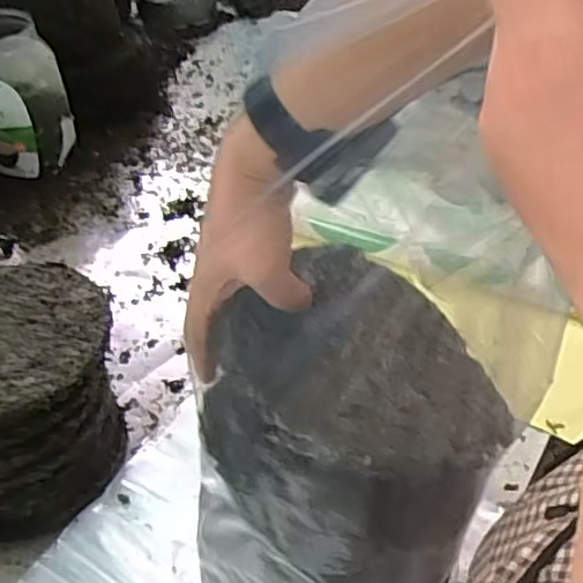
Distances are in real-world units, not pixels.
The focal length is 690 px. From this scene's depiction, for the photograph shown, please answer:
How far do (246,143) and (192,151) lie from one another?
0.74m

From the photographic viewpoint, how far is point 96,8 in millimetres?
1090

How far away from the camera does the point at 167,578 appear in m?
0.62

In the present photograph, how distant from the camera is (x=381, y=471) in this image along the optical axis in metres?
0.38

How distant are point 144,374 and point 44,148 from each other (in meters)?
0.42

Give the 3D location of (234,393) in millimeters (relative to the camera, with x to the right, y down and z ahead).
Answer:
(-33, 60, 407)

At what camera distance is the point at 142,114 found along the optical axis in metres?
1.16

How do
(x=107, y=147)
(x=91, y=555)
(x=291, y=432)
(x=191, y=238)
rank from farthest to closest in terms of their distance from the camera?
(x=107, y=147) > (x=191, y=238) > (x=91, y=555) > (x=291, y=432)

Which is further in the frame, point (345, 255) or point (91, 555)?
point (91, 555)

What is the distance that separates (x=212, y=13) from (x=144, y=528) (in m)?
1.11

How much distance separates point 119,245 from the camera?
0.96 metres

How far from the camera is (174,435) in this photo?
2.410ft

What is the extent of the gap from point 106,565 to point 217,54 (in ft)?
3.21

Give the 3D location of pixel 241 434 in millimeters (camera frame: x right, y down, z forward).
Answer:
(-30, 86, 413)

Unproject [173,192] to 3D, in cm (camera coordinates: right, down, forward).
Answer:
(-17.5, -14.7, 103.0)

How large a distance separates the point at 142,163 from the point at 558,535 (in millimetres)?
882

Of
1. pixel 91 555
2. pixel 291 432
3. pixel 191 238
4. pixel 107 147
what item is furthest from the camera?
pixel 107 147

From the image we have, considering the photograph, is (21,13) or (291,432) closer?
(291,432)

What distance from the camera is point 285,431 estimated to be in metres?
0.38

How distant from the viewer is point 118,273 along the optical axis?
919 mm

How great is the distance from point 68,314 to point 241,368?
0.30 m

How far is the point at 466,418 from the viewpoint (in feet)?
1.46
